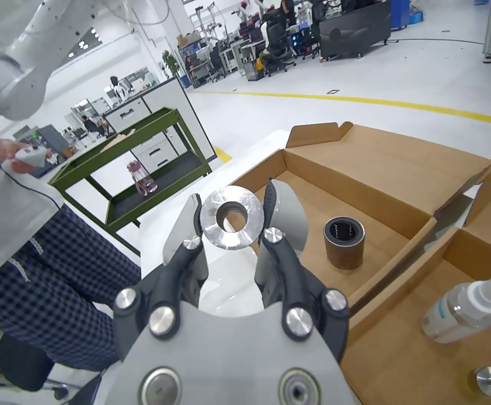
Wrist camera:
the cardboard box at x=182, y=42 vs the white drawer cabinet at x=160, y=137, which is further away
cardboard box
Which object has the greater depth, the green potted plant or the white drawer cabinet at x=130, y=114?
green potted plant
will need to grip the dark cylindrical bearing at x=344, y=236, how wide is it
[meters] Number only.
0.047
